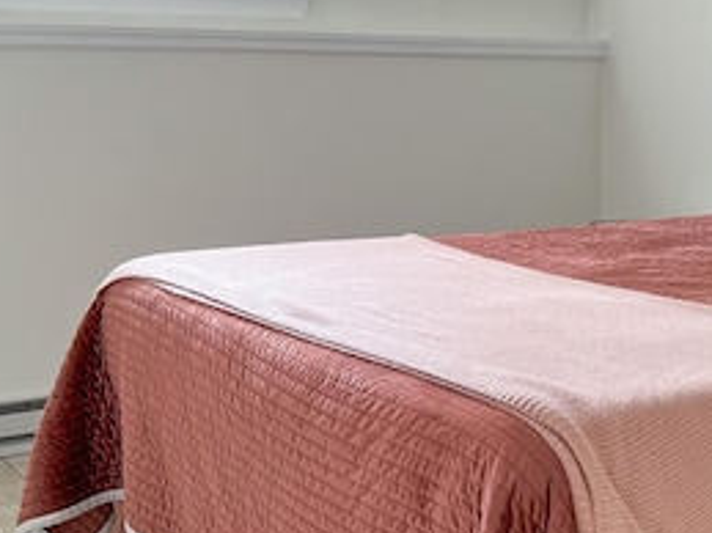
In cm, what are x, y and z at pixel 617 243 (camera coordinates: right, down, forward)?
(60, -5, 289)

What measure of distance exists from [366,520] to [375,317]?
444 millimetres

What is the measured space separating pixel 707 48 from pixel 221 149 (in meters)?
1.54

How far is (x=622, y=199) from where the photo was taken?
4356 mm

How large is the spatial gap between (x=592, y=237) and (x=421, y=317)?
1046 mm

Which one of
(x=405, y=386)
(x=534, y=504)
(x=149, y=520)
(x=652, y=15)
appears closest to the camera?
(x=534, y=504)

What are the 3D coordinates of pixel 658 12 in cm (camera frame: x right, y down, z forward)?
(100, -84, 410)

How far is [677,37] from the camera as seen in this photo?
13.2ft

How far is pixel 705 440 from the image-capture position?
1.47 meters

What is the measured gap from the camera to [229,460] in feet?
6.83

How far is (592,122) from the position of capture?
4.39 meters

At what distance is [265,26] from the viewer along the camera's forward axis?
3.82m

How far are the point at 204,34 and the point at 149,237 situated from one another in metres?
0.60

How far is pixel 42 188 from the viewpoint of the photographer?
3.56m

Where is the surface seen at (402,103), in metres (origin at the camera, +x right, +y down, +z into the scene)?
(0.15, -0.52, 4.02)

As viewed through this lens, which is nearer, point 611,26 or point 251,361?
point 251,361

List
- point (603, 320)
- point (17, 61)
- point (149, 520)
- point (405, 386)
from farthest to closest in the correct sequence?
point (17, 61) > point (149, 520) > point (603, 320) > point (405, 386)

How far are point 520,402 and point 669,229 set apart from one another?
1.66 m

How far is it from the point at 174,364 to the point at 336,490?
2.03 ft

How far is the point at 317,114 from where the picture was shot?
3884 millimetres

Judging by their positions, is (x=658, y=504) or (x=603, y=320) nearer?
(x=658, y=504)

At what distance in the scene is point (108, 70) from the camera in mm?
3592
